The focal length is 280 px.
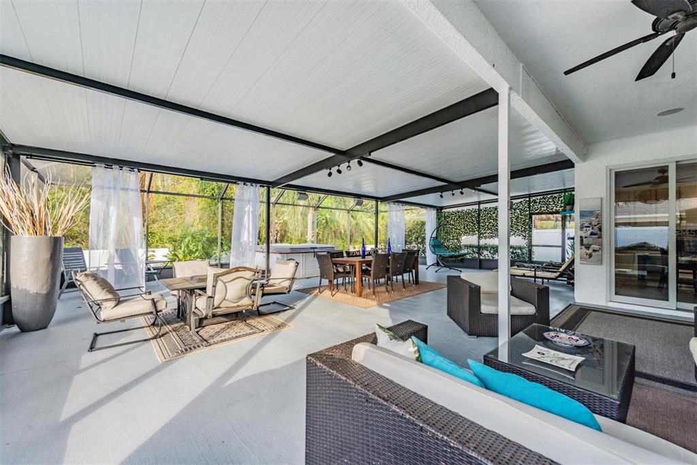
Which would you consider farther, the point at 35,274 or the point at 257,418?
the point at 35,274

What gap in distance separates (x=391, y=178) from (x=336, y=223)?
19.2 ft

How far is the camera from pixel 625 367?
163 centimetres

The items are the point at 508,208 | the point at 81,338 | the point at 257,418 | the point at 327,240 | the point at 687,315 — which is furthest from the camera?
the point at 327,240

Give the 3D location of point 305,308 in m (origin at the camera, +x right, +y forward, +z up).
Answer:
(-0.70, 4.51, -1.22)

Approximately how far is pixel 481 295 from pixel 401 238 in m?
7.18

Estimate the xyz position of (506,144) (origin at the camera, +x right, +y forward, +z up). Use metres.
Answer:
(1.46, 2.57, 0.81)

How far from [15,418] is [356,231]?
11.5 meters

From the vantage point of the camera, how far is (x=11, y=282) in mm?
3180

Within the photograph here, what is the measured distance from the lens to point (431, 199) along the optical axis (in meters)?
10.3

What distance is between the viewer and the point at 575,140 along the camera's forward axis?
14.2 feet

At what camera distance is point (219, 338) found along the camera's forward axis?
3.15m

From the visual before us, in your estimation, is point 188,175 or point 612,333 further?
point 188,175

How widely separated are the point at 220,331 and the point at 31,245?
7.51ft

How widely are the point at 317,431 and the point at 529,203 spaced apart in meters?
10.5

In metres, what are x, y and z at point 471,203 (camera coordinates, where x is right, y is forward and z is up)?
(4.78, 10.83, 1.14)

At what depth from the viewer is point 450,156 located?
17.0 feet

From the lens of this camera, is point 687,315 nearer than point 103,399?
No

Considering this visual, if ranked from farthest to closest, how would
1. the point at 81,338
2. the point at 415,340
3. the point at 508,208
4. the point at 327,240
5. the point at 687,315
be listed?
the point at 327,240
the point at 687,315
the point at 81,338
the point at 508,208
the point at 415,340

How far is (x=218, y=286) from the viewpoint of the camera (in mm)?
3180

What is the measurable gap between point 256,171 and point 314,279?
320 centimetres

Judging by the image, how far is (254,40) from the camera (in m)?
2.14

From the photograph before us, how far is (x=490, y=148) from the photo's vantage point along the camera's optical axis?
4.71m
